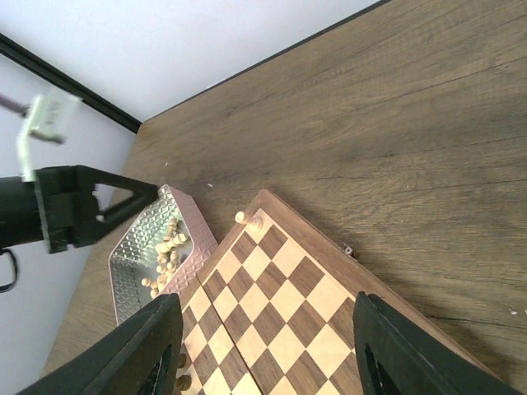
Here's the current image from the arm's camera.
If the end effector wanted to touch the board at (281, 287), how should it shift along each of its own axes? right by 1.5 centimeters, then down by 14.7 centimeters, then forward by 18.2 centimeters
